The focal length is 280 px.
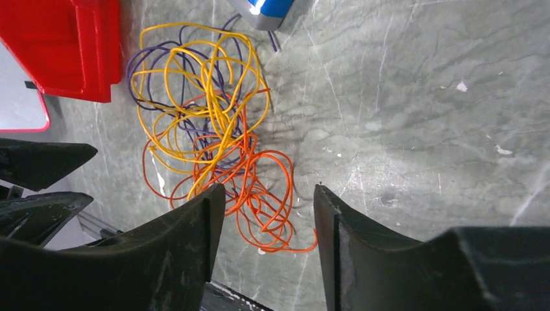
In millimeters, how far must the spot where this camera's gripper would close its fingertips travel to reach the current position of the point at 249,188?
106

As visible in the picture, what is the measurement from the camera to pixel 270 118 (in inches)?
8.56

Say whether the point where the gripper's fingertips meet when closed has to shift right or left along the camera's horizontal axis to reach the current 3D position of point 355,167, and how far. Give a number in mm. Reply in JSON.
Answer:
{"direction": "right", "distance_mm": 55}

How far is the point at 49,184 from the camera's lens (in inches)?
10.22

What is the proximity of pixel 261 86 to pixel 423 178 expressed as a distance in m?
0.128

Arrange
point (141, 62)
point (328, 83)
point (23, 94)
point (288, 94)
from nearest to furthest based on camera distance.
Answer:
point (328, 83), point (288, 94), point (141, 62), point (23, 94)

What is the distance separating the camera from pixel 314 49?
0.177 meters

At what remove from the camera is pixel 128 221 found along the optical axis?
503 millimetres

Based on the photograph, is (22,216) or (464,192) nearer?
(464,192)

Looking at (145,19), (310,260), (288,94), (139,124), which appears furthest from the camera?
(139,124)

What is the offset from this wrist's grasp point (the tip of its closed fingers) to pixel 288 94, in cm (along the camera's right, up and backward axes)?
(1.2, 6.1, -5.1)

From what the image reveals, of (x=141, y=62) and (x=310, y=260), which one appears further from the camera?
(x=141, y=62)

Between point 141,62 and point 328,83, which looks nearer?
point 328,83

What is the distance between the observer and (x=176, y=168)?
0.335 m

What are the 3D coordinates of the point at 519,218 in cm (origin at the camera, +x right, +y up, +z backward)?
(11.7, -3.1, -13.5)

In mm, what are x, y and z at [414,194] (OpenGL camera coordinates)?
(79, -23, -164)

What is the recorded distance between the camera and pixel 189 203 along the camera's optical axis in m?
0.112

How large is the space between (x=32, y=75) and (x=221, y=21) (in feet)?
0.849

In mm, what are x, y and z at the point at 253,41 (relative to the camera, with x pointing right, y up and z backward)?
(-19, 82, -205)

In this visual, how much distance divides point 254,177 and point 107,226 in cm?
51.6

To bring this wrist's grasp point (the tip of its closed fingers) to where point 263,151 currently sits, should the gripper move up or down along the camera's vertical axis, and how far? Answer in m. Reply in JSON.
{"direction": "up", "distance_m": 0.021}

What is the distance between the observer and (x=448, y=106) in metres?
0.140

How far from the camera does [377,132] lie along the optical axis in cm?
16.7

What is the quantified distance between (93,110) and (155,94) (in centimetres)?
21.1

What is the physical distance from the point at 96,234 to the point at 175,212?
0.732 m

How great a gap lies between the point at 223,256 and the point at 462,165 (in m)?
0.269

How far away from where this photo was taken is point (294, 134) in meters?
0.208
